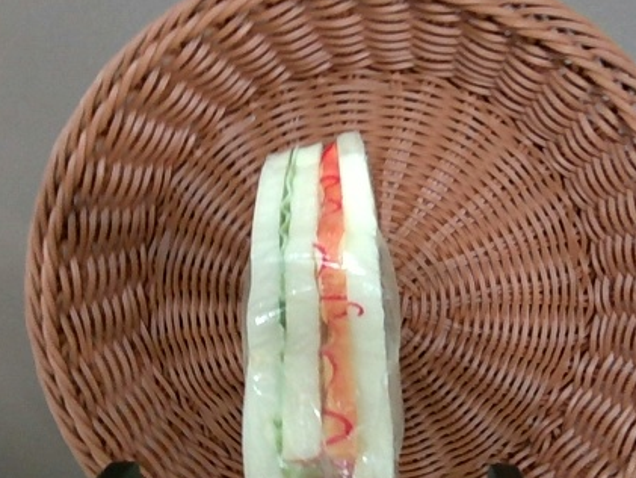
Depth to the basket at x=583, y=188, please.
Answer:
26.0 centimetres
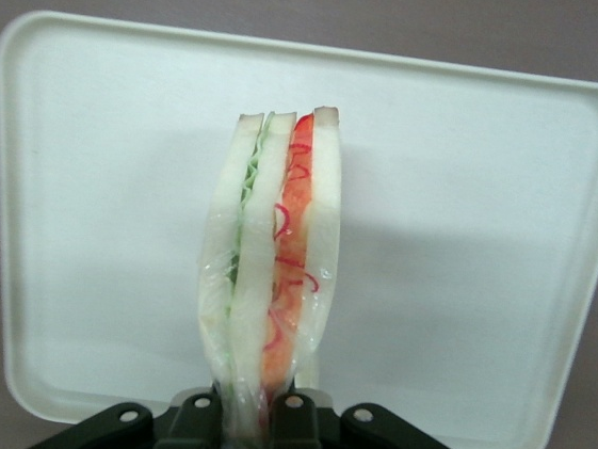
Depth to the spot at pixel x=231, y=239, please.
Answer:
13.2 centimetres
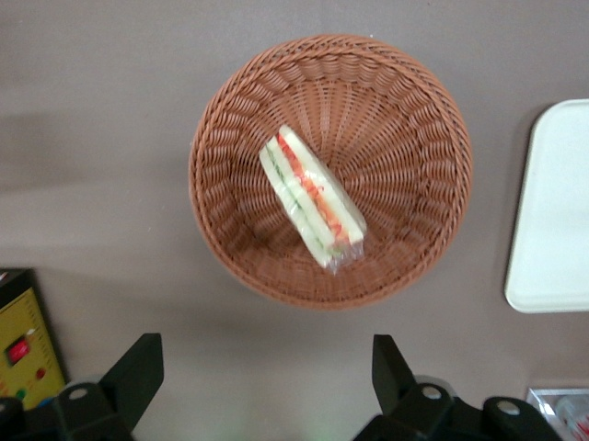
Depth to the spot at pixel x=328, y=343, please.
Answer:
51.0 centimetres
